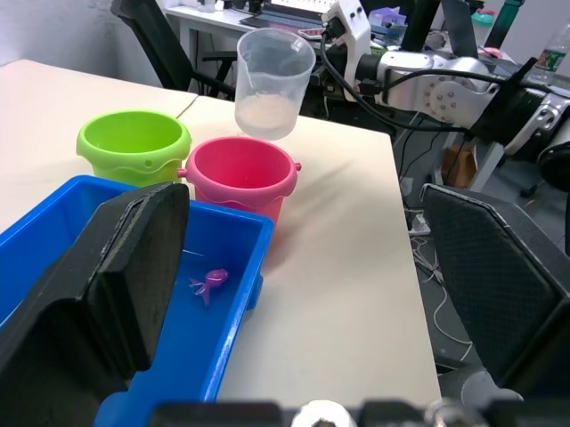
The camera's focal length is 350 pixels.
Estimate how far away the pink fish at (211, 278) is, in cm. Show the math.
Physical size ≈ 3.1 cm
Edges: (196, 294), (222, 268)
Apparent size = √((222 − 196)² + (294 − 268)²) = 37 px
Depth = focal length × physical size / apparent size = 350 × 3.1 / 37 = 29.3 cm
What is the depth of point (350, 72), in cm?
37.9
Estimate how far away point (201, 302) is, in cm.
29.2
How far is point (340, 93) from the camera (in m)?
0.43
